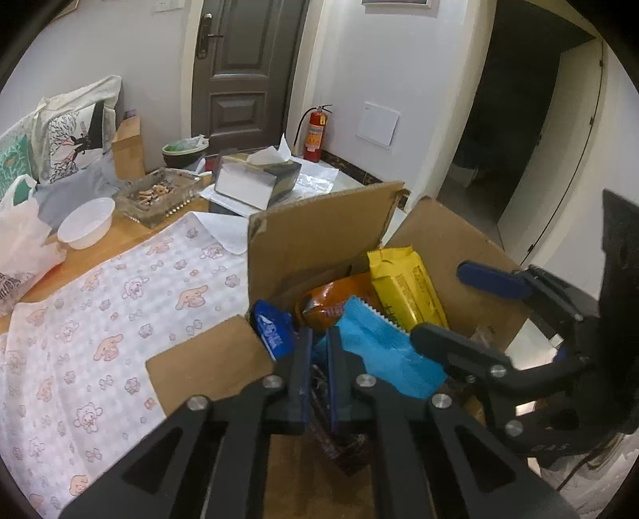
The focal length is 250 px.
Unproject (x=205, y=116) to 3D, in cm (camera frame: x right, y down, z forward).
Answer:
(-87.2, -118.3, 146.5)

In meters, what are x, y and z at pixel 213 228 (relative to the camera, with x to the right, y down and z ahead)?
(-0.160, -0.063, 0.342)

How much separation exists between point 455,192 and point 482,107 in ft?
3.21

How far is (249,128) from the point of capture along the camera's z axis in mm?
1792

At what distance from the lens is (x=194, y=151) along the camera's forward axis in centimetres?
107.0

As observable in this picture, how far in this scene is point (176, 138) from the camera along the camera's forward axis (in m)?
1.27

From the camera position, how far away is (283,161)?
361 mm

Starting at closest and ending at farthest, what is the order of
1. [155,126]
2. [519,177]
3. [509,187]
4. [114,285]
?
[114,285]
[155,126]
[519,177]
[509,187]

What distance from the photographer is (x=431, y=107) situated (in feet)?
3.67

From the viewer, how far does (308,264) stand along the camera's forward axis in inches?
6.28

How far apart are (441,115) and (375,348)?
1.53 metres

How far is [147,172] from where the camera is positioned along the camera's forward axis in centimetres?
127.3

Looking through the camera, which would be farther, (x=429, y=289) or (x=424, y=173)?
(x=424, y=173)

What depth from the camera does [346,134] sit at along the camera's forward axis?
170.6 cm

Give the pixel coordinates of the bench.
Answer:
[100, 319]

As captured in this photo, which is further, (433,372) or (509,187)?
(509,187)

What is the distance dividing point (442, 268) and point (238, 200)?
31.0cm

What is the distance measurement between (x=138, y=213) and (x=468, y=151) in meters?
2.85
